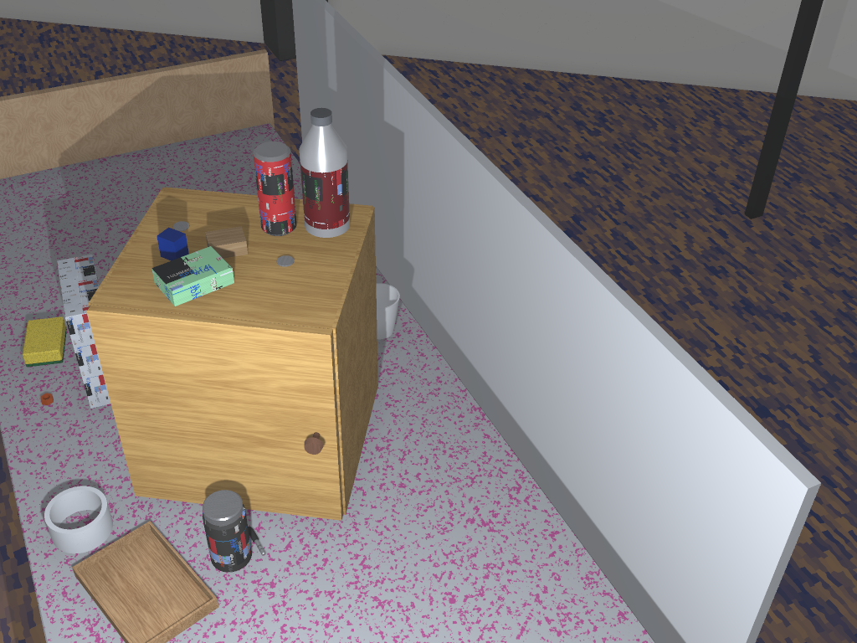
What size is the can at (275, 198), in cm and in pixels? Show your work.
Actual size ≈ 14.0 cm
Endpoints: (271, 141), (278, 235)
Apparent size = √((278 - 271)² + (235 - 141)²) = 94 px
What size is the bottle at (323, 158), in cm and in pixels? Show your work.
Actual size ≈ 19.3 cm
Endpoints: (321, 108), (327, 236)
Apparent size = √((327 - 321)² + (236 - 108)²) = 128 px
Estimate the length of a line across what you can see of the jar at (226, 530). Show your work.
Actual size ≈ 5.9 cm
Endpoints: (205, 535), (246, 527)
Apparent size = √((246 - 205)² + (535 - 527)²) = 42 px
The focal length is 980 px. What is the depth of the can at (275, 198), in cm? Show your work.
Depth = focal length · actual size / apparent size = 980 · 14.0 / 94 = 146.0 cm
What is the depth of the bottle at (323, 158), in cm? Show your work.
Depth = focal length · actual size / apparent size = 980 · 19.3 / 128 = 147.8 cm
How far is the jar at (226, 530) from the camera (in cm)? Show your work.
Depth = focal length · actual size / apparent size = 980 · 5.9 / 42 = 137.7 cm
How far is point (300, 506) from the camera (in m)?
1.52
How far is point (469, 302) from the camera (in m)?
1.89
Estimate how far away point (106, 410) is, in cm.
171.3
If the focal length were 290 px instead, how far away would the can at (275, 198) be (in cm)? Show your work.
Depth = focal length · actual size / apparent size = 290 · 14.0 / 94 = 43.2 cm
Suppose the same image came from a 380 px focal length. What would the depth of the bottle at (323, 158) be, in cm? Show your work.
Depth = focal length · actual size / apparent size = 380 · 19.3 / 128 = 57.3 cm
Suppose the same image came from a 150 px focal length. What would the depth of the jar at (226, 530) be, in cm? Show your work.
Depth = focal length · actual size / apparent size = 150 · 5.9 / 42 = 21.1 cm
